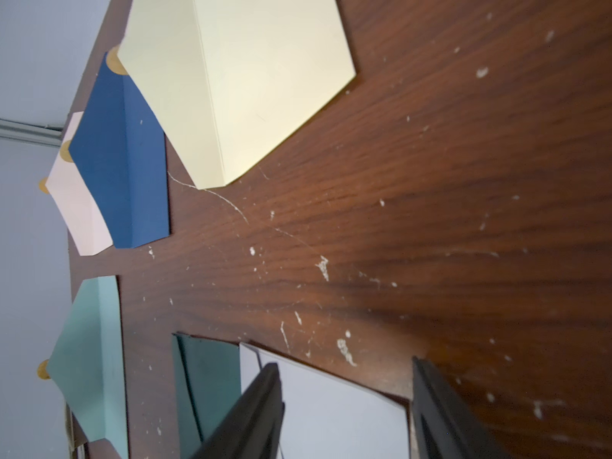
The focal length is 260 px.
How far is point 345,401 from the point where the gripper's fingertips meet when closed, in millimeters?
34

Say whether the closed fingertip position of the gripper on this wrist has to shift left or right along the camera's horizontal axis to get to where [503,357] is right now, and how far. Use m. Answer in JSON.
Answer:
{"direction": "right", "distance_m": 0.052}

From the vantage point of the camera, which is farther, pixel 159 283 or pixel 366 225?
pixel 159 283

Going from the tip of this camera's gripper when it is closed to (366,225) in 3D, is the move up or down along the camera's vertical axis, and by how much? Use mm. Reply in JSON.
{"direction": "up", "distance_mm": 52}

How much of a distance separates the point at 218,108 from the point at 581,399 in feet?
0.768

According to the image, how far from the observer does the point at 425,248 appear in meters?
0.098

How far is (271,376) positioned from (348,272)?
53mm

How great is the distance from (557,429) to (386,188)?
0.093 meters

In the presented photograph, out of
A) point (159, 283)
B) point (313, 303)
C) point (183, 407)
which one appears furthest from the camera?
point (159, 283)

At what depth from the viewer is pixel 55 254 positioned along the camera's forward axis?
0.667 meters

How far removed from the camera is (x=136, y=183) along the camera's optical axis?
31.7 cm

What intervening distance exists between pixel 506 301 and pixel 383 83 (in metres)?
0.096

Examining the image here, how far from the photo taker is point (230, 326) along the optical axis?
0.617ft

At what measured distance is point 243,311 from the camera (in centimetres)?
17.8

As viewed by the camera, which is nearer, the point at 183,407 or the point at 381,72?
the point at 381,72

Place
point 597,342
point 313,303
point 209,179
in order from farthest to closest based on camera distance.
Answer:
point 209,179 → point 313,303 → point 597,342

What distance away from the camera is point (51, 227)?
2.209 ft

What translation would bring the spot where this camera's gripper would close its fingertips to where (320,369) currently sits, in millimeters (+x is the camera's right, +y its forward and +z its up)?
(-5, 37, -16)

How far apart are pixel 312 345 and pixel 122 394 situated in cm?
32.6

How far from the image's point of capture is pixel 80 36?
0.486 m

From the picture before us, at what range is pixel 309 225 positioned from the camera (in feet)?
0.463

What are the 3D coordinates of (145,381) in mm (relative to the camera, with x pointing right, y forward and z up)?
(-166, 291, -149)

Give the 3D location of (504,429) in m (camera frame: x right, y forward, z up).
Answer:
(0.064, 0.075, -0.061)

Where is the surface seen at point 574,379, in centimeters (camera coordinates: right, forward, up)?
(7.8, 6.5, -4.1)

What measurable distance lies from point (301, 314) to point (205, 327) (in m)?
0.107

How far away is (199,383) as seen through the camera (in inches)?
8.31

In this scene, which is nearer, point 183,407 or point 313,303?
point 313,303
